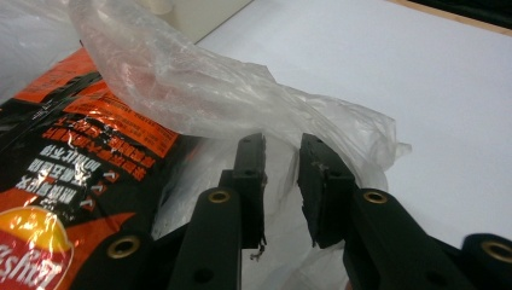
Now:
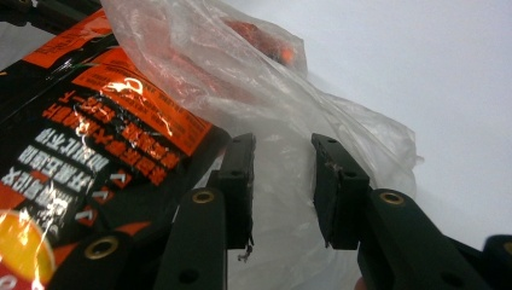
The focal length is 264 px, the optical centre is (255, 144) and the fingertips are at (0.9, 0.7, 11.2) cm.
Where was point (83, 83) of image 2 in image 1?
[73, 111]
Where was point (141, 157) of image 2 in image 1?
[125, 160]
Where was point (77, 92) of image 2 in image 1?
[69, 117]
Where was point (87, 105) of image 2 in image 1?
[79, 126]
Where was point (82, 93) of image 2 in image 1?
[73, 117]
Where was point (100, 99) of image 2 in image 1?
[89, 121]
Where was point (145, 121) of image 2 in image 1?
[126, 134]
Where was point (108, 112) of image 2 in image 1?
[96, 130]
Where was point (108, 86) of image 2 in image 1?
[93, 111]
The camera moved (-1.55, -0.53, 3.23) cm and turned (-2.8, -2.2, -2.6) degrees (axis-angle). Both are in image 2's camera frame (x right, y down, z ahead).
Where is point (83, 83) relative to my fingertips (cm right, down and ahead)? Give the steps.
In image 1: (73, 111)
Lens distortion: small, but the point shifts too little to triangulate reliably
Depth ≈ 12.5 cm
Right of the camera = (x - centre x) * depth / focal length = (83 - 255) * 12.5 / 264 = -8.1 cm
Down from the camera = (y - centre y) * depth / focal length = (83 - 144) * 12.5 / 264 = -2.9 cm
Offset = (right, down, depth) - fingertips = (-8.1, -2.9, 12.5) - (0.9, 0.7, 11.2) = (-9.0, -3.6, 1.3) cm
Is that point where the fingertips would close? no
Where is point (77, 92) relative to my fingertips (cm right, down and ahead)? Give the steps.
In image 1: (69, 117)
Lens distortion: small
Without the rotation = (69, 117) rotated by (2.8, 2.2, 2.6) degrees = (84, 97)
Parallax in x = 84 - 77 = 7 px, too small to triangulate
Depth ≈ 12.3 cm
Right of the camera = (x - centre x) * depth / focal length = (77 - 255) * 12.3 / 264 = -8.3 cm
Down from the camera = (y - centre y) * depth / focal length = (92 - 144) * 12.3 / 264 = -2.4 cm
Offset = (right, down, depth) - fingertips = (-8.3, -2.4, 12.3) - (0.9, 0.7, 11.2) = (-9.2, -3.1, 1.1) cm
Is that point where the fingertips would close? no
